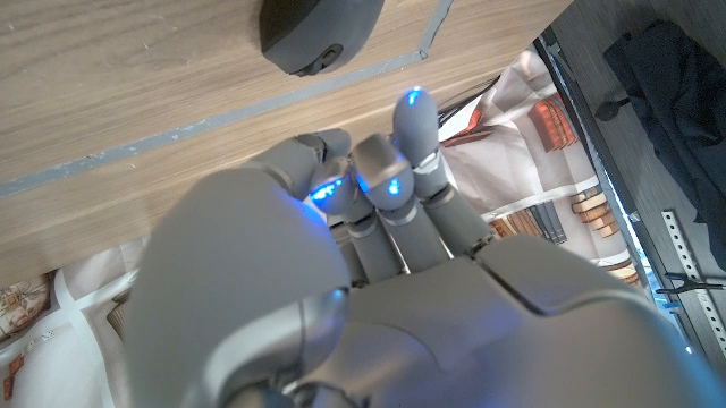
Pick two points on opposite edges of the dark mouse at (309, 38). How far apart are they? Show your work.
Real size ~ 7.2 cm
Edge pixels: (260, 38), (366, 38)
Size in the image = 366 - 260 = 106 px
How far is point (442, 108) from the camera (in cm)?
48.4
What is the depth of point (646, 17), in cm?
103.6
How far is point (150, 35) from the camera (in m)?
0.152
